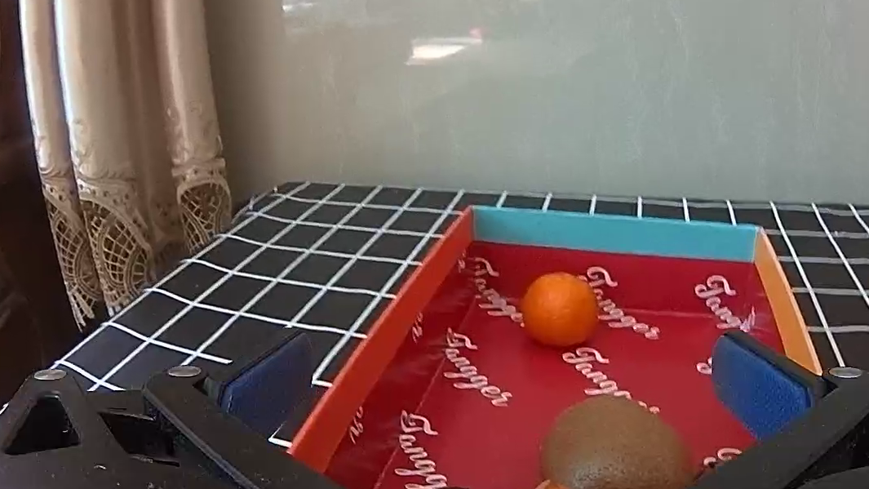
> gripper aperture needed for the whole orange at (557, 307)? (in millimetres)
39mm
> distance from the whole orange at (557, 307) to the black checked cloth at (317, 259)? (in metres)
0.202m
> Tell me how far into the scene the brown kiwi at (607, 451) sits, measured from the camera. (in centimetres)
18.5cm
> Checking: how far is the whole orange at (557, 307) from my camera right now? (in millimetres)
303mm
